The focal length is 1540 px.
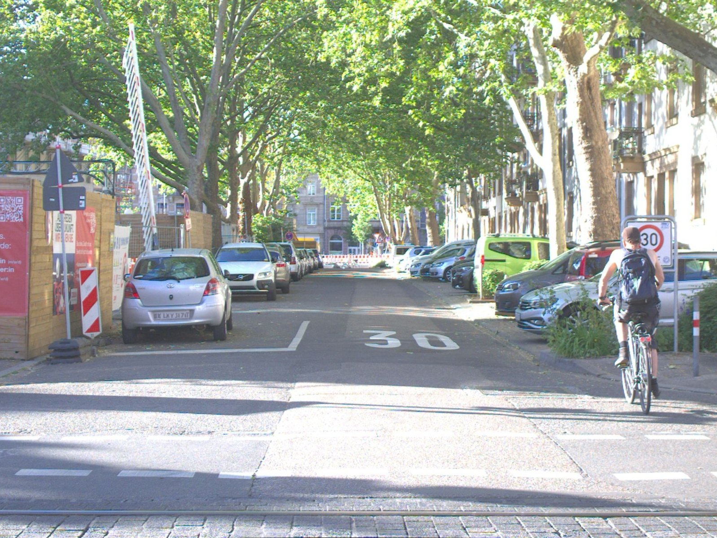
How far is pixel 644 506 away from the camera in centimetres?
973

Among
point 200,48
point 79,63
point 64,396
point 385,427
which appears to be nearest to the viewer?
point 385,427

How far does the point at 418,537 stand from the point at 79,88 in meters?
54.9

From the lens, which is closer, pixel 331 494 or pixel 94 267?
pixel 331 494

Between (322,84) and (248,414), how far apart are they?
178 feet

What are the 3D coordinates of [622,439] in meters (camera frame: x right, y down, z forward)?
(2.21, 1.42, 12.89)

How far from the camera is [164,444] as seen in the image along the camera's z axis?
12.4 meters

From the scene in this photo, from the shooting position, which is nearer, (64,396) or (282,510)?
(282,510)

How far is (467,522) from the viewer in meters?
9.15

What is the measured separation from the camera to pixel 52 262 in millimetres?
21943

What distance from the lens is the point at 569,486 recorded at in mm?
10421

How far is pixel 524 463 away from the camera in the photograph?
11.4m

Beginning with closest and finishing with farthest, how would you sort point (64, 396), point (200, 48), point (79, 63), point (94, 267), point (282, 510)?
point (282, 510)
point (64, 396)
point (94, 267)
point (79, 63)
point (200, 48)

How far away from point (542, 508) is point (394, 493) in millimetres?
1061

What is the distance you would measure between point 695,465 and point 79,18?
49.0 m

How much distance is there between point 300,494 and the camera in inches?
398

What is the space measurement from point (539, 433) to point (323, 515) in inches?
170

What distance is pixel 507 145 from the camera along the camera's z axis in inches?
2497

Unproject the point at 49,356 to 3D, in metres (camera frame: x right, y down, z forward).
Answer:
(-4.40, 1.24, 21.79)

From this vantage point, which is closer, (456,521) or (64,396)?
(456,521)

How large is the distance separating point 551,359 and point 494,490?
11839 mm

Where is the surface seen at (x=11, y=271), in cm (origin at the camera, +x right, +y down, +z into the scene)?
(-480, 4, 2120)

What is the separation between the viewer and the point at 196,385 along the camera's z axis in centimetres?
1746
